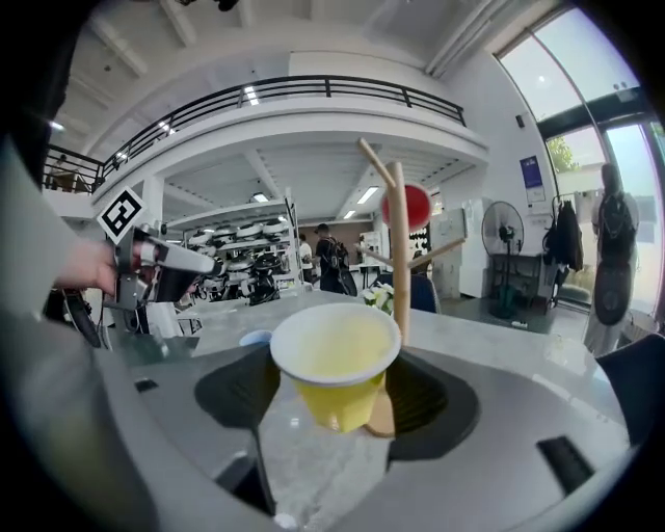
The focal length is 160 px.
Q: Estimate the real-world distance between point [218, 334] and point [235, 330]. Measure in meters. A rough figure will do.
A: 0.07 m
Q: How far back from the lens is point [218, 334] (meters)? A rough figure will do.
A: 0.46 m
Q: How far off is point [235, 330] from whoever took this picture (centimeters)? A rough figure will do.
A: 49 cm
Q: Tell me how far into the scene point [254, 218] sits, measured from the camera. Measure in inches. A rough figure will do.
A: 82 in
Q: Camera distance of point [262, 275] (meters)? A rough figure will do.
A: 1.65 m
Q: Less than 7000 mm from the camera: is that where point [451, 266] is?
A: yes
